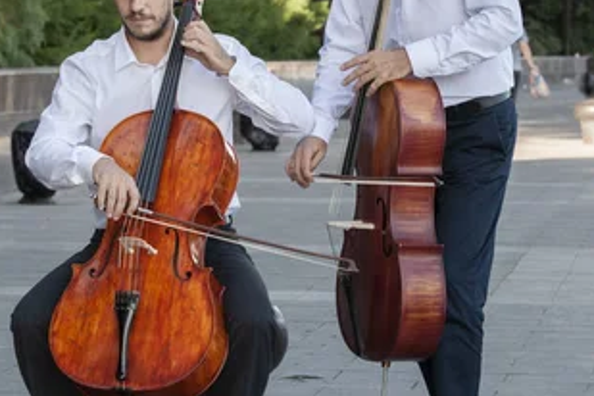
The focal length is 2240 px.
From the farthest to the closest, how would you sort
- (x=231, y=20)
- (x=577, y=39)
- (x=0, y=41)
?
1. (x=577, y=39)
2. (x=231, y=20)
3. (x=0, y=41)

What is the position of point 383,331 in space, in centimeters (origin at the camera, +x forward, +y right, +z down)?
(564, 22, 34)

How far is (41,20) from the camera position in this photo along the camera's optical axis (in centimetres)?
2447

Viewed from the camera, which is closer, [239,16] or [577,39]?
[239,16]

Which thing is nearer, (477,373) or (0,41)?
(477,373)

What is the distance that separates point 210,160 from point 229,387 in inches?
23.7

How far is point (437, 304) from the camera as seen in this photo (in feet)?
18.4

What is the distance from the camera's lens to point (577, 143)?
87.8 ft

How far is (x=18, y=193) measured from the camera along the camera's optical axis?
19.3 meters

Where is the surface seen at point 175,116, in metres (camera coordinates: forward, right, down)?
(5.58, -0.30, -0.20)

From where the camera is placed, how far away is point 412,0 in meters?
6.08

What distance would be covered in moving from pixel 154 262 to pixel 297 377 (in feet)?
10.3

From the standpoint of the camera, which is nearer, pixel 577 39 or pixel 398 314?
pixel 398 314

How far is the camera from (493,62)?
6.11 metres

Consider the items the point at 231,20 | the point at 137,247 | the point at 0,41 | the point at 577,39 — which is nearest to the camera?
the point at 137,247

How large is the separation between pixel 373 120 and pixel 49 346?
1.02m

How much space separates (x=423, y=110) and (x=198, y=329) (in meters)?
0.81

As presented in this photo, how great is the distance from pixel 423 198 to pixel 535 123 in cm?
2714

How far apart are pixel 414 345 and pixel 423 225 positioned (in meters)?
0.30

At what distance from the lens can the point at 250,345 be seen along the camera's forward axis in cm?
565

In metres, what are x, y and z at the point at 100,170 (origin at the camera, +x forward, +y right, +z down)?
(5.42, -0.48, -0.07)

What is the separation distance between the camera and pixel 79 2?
29105mm

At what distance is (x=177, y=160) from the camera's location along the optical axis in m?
5.51
